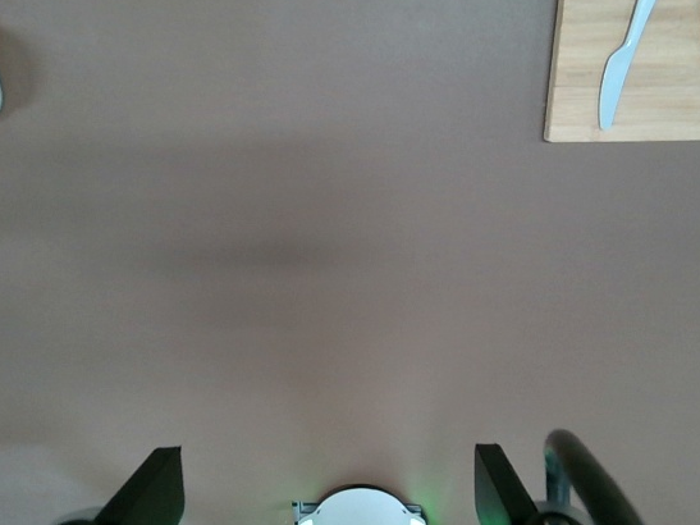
At what distance from the camera does point [457, 187] appear? Answer in a sentence.
Answer: Point [457, 187] lies at roughly 0.548 m from the camera.
What's the distance from my viewpoint to point [242, 83]? Answer in a sentence.
Answer: The image puts point [242, 83] at a depth of 0.514 m.
How far is point [296, 283] from me, looking through this camera? Answer in a sentence.
Answer: Relative to the camera, point [296, 283] sits at a depth of 0.593 m.
